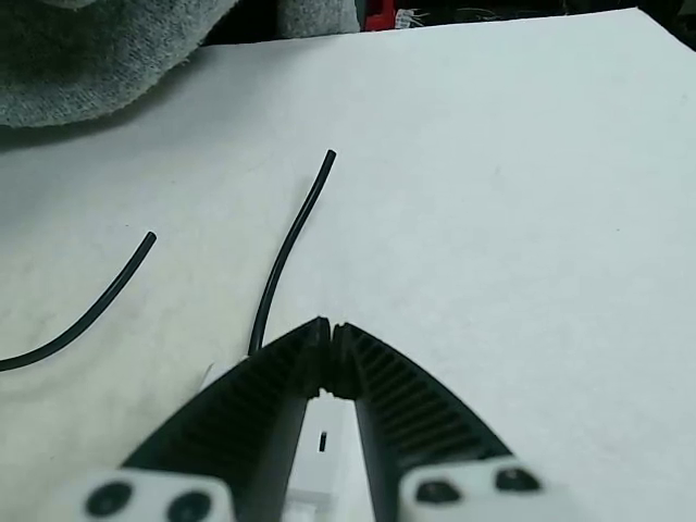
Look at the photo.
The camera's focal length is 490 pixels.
### Which is the more faraway one, pixel (644, 480) or pixel (568, 146)?
pixel (568, 146)

### Where along the depth axis is pixel (415, 299), counting from the camera in cm? Just the number.
23.1

### Pixel (82, 37) or pixel (618, 427): which one is farther away from the camera?
pixel (82, 37)

### How far does pixel (207, 261) lie from the point of view of this shot in cm? Just the number.
24.0

